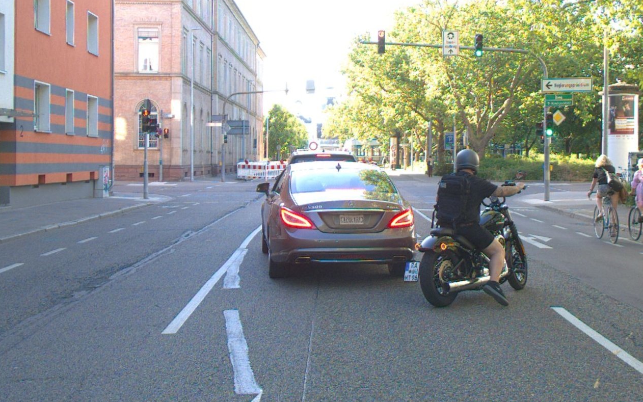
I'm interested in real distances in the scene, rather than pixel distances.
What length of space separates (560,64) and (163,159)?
24504mm

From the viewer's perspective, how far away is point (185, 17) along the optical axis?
4930cm

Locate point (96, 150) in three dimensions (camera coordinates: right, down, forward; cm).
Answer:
(-798, -173, 2940)

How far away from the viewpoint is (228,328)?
298 inches

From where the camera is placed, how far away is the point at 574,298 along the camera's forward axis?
9071 millimetres

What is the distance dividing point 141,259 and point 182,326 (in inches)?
218

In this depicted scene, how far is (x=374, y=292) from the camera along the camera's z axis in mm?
9314

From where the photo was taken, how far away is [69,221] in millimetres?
19661

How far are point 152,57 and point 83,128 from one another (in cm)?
2718

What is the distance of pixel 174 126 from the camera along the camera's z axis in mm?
48240

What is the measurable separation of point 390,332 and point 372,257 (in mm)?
2376

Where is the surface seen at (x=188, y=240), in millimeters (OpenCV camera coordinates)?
(-2479, 702, 15555)

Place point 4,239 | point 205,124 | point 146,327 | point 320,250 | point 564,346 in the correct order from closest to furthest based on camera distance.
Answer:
point 564,346 → point 146,327 → point 320,250 → point 4,239 → point 205,124

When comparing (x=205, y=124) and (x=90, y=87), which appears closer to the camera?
(x=90, y=87)

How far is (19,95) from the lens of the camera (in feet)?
72.7

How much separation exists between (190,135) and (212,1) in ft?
43.7

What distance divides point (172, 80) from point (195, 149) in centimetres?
678

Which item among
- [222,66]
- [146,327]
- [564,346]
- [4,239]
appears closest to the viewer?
[564,346]

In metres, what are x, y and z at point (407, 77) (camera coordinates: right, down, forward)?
(7.30, -9.93, 69.06)

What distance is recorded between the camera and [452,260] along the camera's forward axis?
8.60 metres

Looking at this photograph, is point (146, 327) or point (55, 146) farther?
point (55, 146)

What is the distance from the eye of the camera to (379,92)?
7656cm
